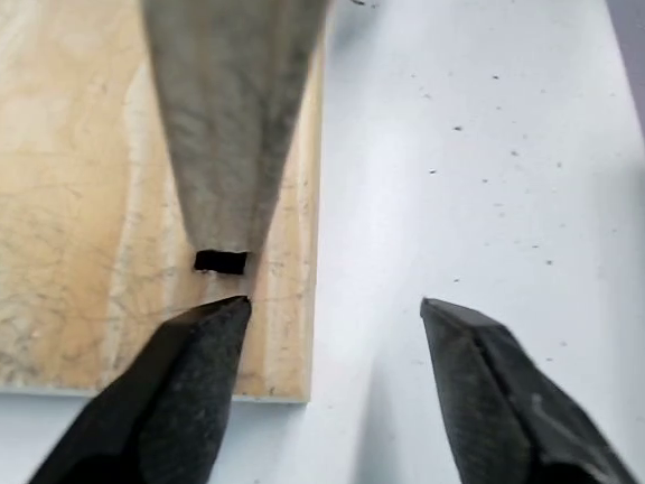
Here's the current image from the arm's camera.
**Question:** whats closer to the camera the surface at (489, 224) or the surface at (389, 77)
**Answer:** The surface at (489, 224).

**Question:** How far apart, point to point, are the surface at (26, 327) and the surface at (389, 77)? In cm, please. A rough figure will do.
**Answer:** 18 centimetres.

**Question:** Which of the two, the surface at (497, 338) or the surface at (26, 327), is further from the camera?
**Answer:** The surface at (26, 327).

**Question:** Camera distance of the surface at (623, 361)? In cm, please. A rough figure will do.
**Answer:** 12 centimetres.

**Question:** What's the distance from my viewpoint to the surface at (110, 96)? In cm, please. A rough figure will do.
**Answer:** 15 centimetres.

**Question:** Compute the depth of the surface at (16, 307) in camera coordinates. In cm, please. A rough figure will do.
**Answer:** 10 centimetres.

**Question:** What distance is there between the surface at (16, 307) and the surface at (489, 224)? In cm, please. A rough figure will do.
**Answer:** 17 centimetres.

